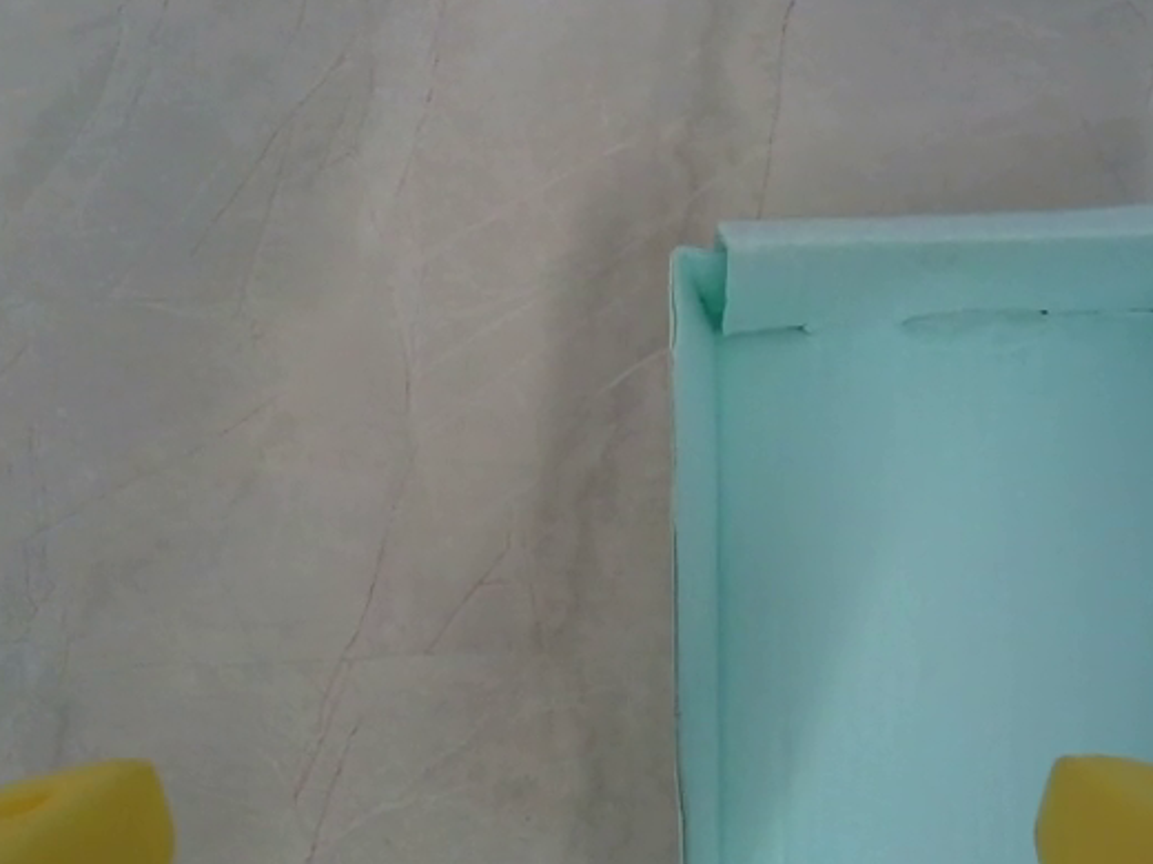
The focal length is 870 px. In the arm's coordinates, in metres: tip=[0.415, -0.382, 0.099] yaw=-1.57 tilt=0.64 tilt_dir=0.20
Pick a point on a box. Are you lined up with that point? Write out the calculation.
Box: pixel (998, 453)
Spot straight below the gripper: (658, 727)
Gap right in the picture ≈ 0.066 m
Gap up in the picture ≈ 0.050 m
Picture right, in the arm's axes = (cos(yaw), sin(yaw)) = (cos(-1.57), sin(-1.57)) = (0.001, -1.000)
Picture up, in the arm's axes = (-sin(yaw), cos(yaw)) = (1.000, 0.001)
Move = gap right * picture right + gap up * picture up = 0.066 * (0.001, -1.000) + 0.050 * (1.000, 0.001) = (0.050, -0.066) m
Target = tip + move = (0.415, -0.382) + (0.050, -0.066) = (0.465, -0.448) m
Distance to move = sqrt(0.050^2 + (-0.066)^2) = 0.083 m
Lined up (within 0.02 m)? 0.083 >= 0.02, so no
